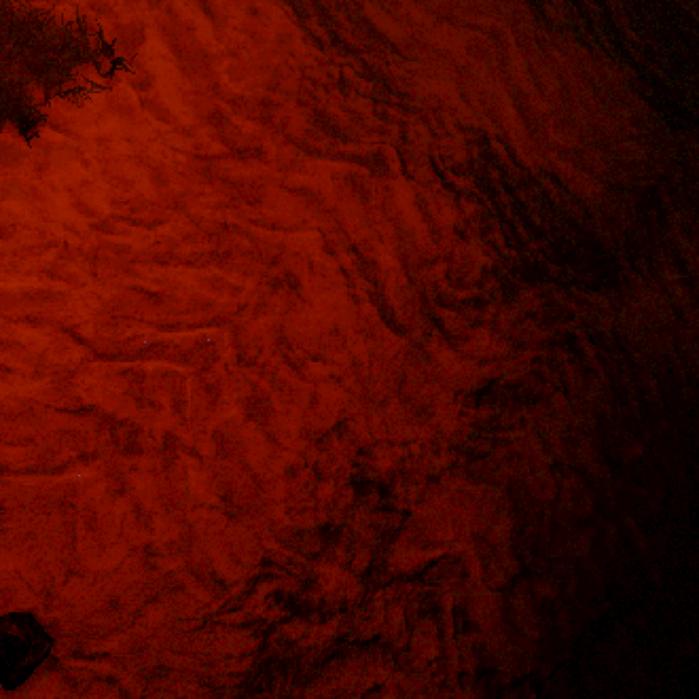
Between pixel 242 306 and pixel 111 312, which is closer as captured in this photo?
pixel 111 312

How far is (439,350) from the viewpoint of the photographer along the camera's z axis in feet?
10.5

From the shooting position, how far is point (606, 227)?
13.1ft

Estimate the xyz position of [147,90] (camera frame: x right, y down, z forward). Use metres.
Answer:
(-0.87, -1.12, 3.01)

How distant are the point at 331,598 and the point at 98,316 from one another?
1396 millimetres

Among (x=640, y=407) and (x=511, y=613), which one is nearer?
(x=511, y=613)

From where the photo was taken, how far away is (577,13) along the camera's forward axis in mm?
4547

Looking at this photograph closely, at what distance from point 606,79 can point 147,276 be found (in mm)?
3400

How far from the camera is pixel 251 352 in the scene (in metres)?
2.80

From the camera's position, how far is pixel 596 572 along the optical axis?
316cm

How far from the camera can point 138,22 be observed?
3.09m

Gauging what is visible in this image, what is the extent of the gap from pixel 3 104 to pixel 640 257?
3395 millimetres

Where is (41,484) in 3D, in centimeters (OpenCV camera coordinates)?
(-104, 46, 231)

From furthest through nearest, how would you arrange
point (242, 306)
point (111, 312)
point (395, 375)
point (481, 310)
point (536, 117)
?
point (536, 117)
point (481, 310)
point (395, 375)
point (242, 306)
point (111, 312)

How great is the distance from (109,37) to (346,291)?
59.0 inches

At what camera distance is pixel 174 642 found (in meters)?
2.33

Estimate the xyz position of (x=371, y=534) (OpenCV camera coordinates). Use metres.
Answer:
(0.10, 0.76, 2.76)

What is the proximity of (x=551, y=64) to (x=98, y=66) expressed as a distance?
9.01 feet

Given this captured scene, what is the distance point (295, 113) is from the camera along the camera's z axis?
330 centimetres

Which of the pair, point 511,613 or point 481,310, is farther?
point 481,310

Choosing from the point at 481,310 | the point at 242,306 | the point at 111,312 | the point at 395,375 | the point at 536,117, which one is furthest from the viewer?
the point at 536,117

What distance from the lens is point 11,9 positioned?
272 cm

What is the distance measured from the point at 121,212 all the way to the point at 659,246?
3140mm
